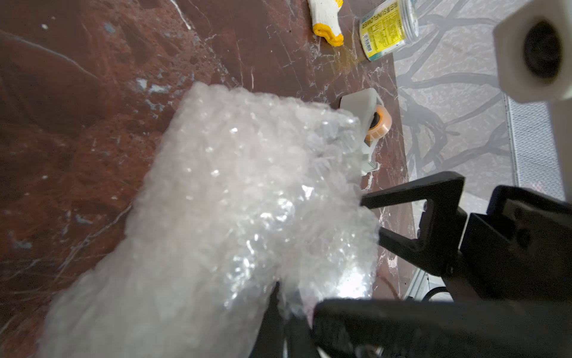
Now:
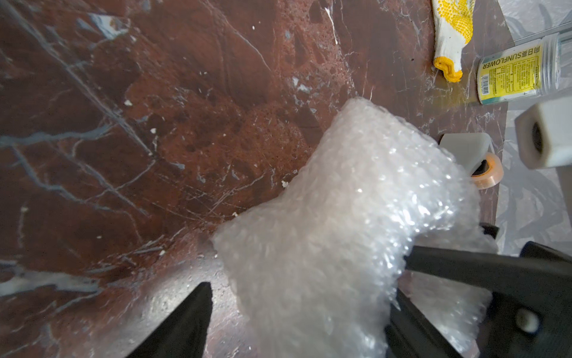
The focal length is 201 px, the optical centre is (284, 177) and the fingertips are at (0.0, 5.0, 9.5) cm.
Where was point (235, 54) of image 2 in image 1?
[23, 67]
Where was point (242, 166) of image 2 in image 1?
[93, 206]
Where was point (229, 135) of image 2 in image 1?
[53, 175]
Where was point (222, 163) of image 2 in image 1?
[55, 212]
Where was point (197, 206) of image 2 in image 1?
[28, 280]
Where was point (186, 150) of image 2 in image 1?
out of view
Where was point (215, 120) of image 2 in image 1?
[20, 163]
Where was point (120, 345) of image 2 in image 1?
out of view
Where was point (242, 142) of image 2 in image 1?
[81, 177]
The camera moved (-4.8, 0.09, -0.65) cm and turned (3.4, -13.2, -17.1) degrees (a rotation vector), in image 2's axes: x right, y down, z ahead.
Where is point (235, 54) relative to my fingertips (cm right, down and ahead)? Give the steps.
Same point in image 1: (23, 67)
Lens distortion: small
Corrected for the turn = (23, 67) rotated by (-3.4, 13.2, 17.1) degrees = (155, 52)
Shift in x = 155 - 235 = -80 px
Pixels from centre = 155 - 284 = -129 px
Depth = (focal length * move right - pixels from centre * move ahead) / shift = (201 * (-4.8) - (-129) * (-0.65)) / (-80) = (-964.8 - 83.85) / (-80) = -1048.65 / (-80) = 13.1 cm
Right of the camera: about -3.2 cm
Down from the camera: about -7.6 cm
Offset = (right, down, depth) - fingertips = (-3.2, -7.6, 13.1) - (0.0, 5.0, 9.5) = (-3.2, -12.6, 3.6) cm
Would closing now pinch that exact spot? no
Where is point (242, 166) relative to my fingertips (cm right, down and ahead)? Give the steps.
Same point in image 1: (93, 206)
Lens distortion: small
Corrected for the turn = (93, 206) rotated by (-3.4, 13.2, 17.1) degrees = (164, 170)
Shift in x = 164 - 242 = -78 px
Pixels from centre = 164 - 284 = -120 px
Depth = (focal length * move right - pixels from centre * move ahead) / shift = (201 * (-4.8) - (-120) * (-0.65)) / (-78) = (-964.8 - 78) / (-78) = -1042.8 / (-78) = 13.4 cm
Right of the camera = (x - centre x) * depth / focal length = (242 - 284) * 13.4 / 201 = -2.8 cm
Down from the camera = (y - centre y) * depth / focal length = (166 - 177) * 13.4 / 201 = -0.7 cm
Offset = (right, down, depth) - fingertips = (-2.8, -0.7, 13.4) - (0.0, 5.0, 9.5) = (-2.8, -5.7, 3.9) cm
Would closing now pinch that exact spot? no
